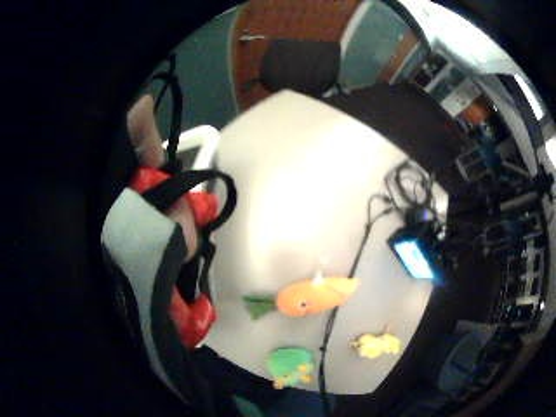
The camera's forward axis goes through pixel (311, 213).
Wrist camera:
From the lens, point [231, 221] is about 28 cm away.
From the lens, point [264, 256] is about 26 cm away.
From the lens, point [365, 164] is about 38 cm away.
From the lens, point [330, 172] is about 35 cm away.
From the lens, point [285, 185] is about 32 cm away.
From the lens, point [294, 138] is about 37 cm away.
